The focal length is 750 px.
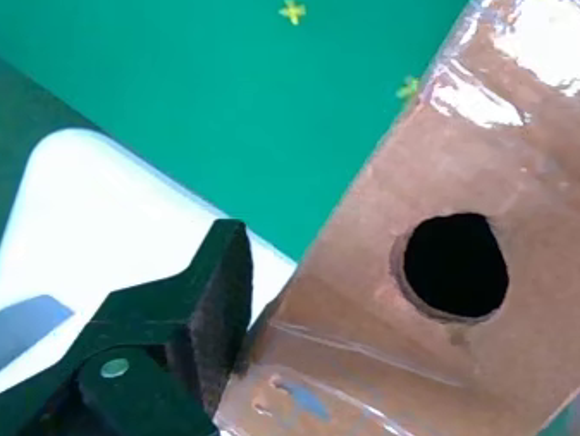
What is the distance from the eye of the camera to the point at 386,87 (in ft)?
1.163

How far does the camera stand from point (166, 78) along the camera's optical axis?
0.410m

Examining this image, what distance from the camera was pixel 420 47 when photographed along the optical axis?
0.339 metres

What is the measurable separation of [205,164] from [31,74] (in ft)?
0.371

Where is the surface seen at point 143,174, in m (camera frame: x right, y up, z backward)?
(-0.078, 0.024, -0.439)

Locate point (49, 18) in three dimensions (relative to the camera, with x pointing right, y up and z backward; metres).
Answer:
(-0.125, 0.107, -0.426)

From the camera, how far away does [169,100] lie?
1.362ft

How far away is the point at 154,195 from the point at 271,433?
1.021 ft

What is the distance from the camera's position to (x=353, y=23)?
0.348 m

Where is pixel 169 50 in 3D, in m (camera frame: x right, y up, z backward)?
(-0.059, 0.086, -0.401)

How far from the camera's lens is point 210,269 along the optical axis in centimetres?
13.4

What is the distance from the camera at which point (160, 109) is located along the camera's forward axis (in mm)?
420

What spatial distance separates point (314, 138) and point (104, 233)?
154mm

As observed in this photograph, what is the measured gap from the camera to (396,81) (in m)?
0.351

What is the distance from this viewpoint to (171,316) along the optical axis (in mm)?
123
